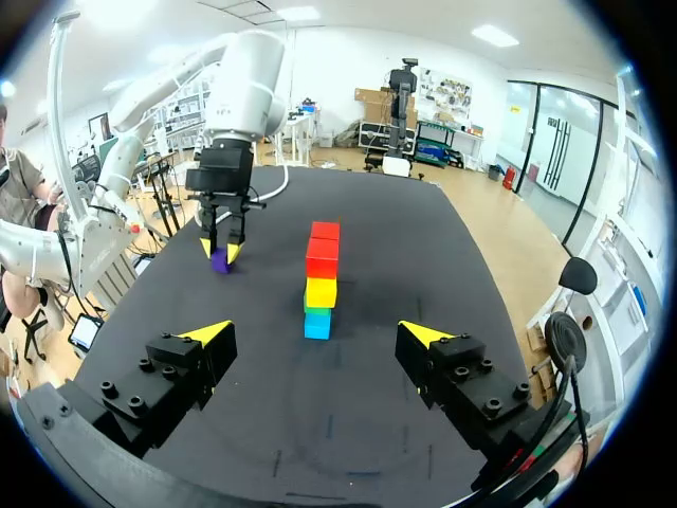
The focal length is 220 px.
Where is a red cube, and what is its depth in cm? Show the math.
Position in the image: (323, 251)
Edges: (320, 277), (323, 239)
Apparent size = √((323 − 320)² + (277 − 239)²) = 38 px
Physical size ≈ 3.9 cm
Distance from the camera = focal length × physical size ÷ apparent size = 220 × 3.9 ÷ 38 = 22.6 cm
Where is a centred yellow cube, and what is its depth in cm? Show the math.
Position in the image: (321, 290)
Edges: (306, 292), (336, 292)
Apparent size = 336 − 306 = 30 px
Physical size ≈ 3.2 cm
Distance from the camera = focal length × physical size ÷ apparent size = 220 × 3.2 ÷ 30 = 23.5 cm
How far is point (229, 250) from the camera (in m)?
0.331
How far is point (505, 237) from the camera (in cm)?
173.7
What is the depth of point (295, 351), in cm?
25.0
